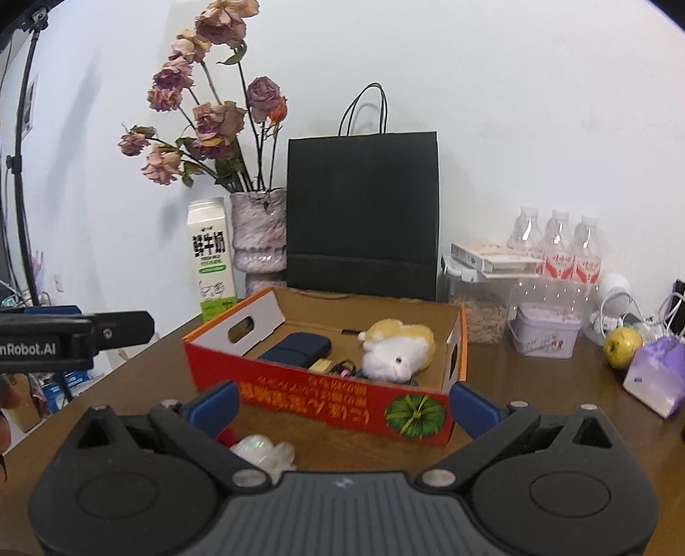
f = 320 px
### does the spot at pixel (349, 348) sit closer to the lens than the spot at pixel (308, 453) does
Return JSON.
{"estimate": false}

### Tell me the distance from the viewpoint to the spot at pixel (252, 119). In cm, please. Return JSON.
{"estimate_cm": 44.6}

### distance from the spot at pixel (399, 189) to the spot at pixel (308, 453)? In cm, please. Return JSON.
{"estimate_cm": 37.3}

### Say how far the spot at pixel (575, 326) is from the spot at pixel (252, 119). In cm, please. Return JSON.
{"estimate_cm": 59.7}

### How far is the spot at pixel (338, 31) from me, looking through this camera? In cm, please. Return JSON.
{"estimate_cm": 51.3}

